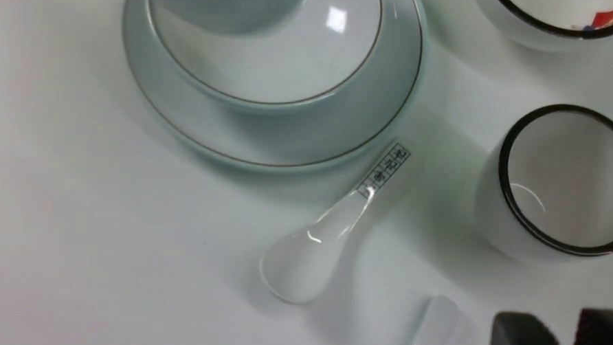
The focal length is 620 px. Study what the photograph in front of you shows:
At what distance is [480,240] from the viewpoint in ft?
1.22

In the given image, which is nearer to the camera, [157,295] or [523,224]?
[523,224]

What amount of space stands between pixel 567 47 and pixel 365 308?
0.20 meters

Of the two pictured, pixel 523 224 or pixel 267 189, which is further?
pixel 267 189

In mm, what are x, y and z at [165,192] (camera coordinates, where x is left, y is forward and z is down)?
(81, 361, 12)

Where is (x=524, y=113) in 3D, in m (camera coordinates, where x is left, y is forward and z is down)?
(-0.143, 0.406, -0.039)

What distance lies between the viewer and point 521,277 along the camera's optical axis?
0.37 metres

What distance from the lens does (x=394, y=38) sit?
39.5 cm

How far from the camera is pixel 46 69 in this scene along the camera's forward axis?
1.242 feet

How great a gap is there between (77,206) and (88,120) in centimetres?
5.2

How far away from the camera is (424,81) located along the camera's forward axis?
0.41m

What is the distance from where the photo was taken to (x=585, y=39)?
0.36m

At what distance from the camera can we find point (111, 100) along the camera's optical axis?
1.234 feet

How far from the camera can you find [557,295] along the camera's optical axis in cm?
36.6

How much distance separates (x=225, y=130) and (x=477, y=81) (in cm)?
17.1

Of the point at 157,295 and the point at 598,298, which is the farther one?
the point at 598,298

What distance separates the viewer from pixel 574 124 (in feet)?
1.05

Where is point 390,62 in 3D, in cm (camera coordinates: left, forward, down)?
(-5.3, 39.0, -6.8)

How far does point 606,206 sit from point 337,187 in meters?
0.15

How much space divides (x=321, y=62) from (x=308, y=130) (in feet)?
0.13

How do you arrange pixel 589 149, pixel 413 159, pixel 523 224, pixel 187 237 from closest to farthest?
pixel 523 224, pixel 589 149, pixel 187 237, pixel 413 159

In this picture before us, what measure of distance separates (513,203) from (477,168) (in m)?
0.10

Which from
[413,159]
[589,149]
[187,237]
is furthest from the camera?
[413,159]
